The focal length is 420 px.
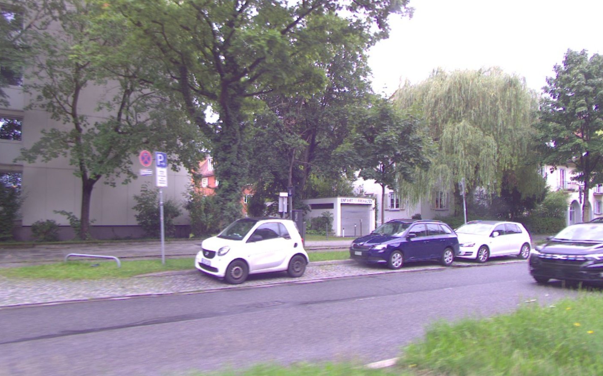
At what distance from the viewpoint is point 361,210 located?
102 ft

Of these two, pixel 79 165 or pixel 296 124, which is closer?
pixel 79 165

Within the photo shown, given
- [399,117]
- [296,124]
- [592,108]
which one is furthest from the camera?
[296,124]

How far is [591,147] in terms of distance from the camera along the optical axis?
25.6 meters

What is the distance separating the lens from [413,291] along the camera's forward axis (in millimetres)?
8349

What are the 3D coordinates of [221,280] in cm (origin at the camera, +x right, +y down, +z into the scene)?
(-196, 217, 1001)

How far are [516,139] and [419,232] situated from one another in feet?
61.2

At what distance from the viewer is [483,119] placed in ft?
95.8

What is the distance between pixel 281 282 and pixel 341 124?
23440 millimetres

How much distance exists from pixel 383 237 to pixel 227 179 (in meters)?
5.17

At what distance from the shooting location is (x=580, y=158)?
96.6 ft

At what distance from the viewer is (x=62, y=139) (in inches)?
770

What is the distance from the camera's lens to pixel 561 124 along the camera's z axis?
2558cm

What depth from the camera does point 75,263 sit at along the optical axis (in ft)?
35.4

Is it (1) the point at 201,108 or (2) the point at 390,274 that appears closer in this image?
(2) the point at 390,274

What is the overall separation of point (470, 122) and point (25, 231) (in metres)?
26.9

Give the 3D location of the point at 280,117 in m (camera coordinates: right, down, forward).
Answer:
(-1.40, -4.34, 27.21)

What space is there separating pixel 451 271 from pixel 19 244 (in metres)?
15.4

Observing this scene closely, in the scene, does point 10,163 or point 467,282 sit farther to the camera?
point 10,163

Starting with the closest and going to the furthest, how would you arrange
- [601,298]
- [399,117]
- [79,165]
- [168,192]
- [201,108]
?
[601,298] < [201,108] < [399,117] < [79,165] < [168,192]

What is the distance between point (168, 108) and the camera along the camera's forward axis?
56.4 feet

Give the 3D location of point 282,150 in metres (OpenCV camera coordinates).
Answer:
(-1.38, -2.54, 29.74)

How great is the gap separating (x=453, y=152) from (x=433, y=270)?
17981 mm
